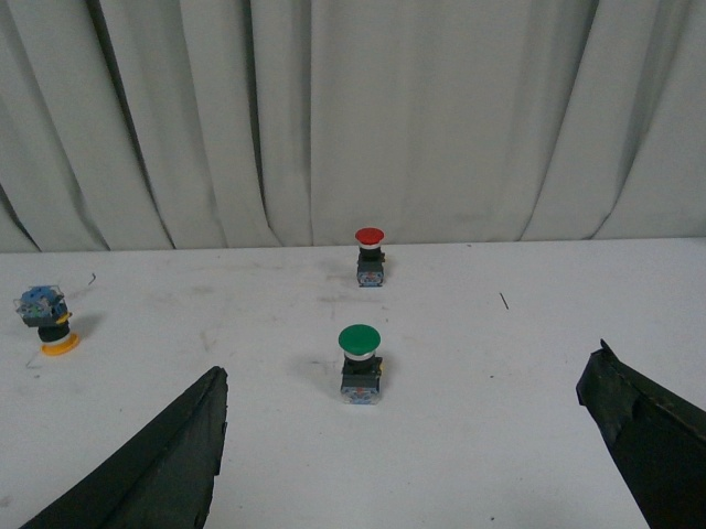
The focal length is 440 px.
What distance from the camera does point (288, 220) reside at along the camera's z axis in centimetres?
67.7

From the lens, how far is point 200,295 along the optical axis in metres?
0.601

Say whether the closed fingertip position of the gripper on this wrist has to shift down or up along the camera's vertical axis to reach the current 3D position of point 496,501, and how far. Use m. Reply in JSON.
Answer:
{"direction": "down", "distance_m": 0.158}

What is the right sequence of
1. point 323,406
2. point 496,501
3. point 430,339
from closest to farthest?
point 496,501 < point 323,406 < point 430,339

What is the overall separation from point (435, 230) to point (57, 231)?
60.1 cm

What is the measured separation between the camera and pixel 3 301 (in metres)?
0.603

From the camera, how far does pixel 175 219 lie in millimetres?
673

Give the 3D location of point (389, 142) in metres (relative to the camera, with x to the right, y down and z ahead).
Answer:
(0.049, -0.173, 0.597)

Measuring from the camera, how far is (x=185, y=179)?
63.1cm

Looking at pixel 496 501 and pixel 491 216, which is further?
pixel 491 216

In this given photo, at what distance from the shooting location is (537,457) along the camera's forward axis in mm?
371

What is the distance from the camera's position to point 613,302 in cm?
56.0

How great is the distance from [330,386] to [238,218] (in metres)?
0.330

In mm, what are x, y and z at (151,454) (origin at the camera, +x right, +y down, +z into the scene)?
(-33, 30, 71)

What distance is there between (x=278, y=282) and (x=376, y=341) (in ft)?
0.864

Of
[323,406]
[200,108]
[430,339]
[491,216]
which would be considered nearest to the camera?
[323,406]

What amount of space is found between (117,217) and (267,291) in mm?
278

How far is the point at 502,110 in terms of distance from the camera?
1.878 ft

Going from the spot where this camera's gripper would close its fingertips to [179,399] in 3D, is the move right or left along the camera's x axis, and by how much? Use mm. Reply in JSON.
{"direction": "left", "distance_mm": 42}

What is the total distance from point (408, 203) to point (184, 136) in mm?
328

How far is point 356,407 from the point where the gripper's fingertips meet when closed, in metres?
0.342

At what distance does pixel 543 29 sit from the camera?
52.1cm

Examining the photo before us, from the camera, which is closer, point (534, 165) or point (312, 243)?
point (534, 165)

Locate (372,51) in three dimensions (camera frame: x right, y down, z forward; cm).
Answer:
(2.2, -26.4, 52.8)

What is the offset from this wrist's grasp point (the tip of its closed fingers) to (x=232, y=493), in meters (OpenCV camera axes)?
(-0.106, 0.158, 0.251)

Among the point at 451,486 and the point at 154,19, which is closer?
the point at 451,486

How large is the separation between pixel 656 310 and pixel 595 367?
21.80 inches
